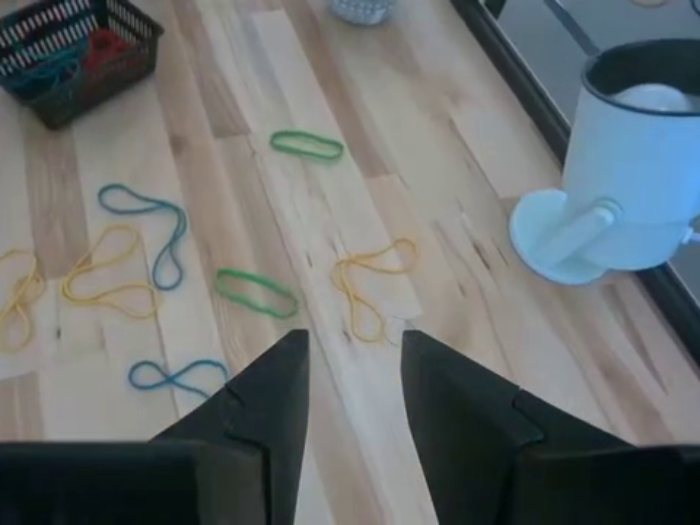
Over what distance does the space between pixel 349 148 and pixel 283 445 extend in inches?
17.88

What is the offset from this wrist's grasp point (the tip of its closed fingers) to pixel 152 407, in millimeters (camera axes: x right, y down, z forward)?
(-152, 91, 238)

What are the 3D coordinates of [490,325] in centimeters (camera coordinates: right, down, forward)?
(12.4, 5.7, 43.3)

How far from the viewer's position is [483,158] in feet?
1.720

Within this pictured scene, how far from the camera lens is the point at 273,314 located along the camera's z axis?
0.399 meters

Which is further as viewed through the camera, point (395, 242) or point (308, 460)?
point (395, 242)

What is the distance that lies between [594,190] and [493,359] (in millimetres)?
158

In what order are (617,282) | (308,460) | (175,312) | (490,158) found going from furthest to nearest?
(490,158), (617,282), (175,312), (308,460)

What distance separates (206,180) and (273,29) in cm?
23.4

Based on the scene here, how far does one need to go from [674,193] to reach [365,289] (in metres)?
0.238

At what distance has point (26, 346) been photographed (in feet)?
1.145

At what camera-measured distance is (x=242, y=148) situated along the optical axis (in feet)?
1.554

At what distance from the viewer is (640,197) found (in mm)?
352

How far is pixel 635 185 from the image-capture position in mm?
348

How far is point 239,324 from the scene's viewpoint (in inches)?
15.35

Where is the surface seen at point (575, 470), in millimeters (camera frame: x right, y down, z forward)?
(23, 21, 50)

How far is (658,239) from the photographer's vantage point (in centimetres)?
38.4

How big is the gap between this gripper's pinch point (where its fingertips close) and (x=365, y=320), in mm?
305

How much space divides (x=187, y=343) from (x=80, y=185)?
0.187 meters

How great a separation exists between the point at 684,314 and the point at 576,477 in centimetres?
49.9

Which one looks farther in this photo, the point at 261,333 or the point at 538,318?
the point at 538,318

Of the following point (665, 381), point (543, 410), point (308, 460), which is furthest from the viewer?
point (665, 381)

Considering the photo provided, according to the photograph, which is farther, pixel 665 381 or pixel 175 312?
pixel 665 381

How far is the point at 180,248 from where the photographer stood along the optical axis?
411 mm

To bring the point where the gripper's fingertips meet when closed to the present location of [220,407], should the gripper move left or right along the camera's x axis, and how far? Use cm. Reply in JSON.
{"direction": "left", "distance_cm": 2.1}

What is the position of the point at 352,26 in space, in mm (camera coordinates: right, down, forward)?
(2, -291, 587)

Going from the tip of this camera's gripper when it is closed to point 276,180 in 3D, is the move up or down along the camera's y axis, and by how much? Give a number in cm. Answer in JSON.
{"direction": "up", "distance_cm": 10.0}
